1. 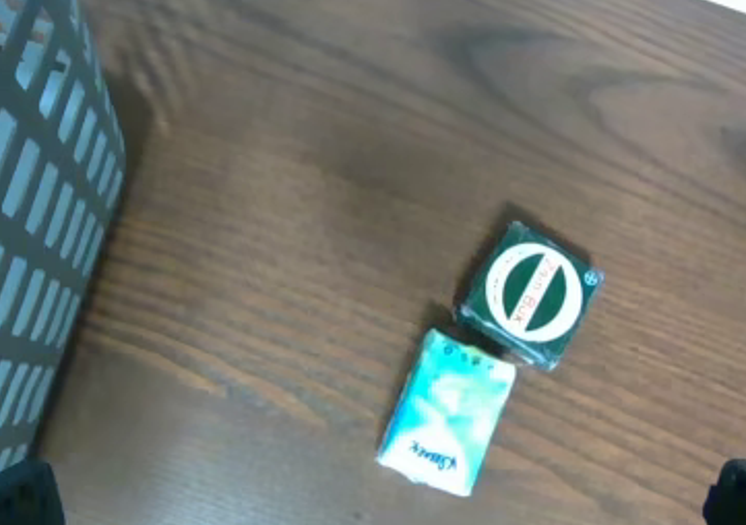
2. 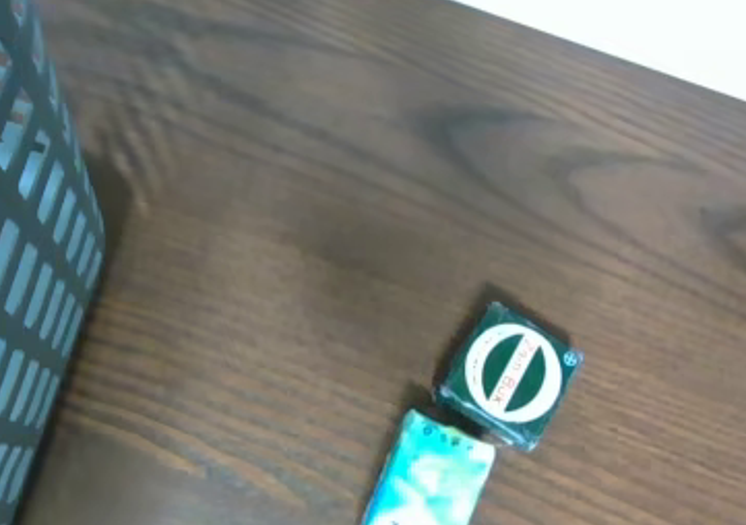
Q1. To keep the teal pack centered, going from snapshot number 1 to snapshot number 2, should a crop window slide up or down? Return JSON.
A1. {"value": "down"}

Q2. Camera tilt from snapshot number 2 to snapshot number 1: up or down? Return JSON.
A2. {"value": "down"}

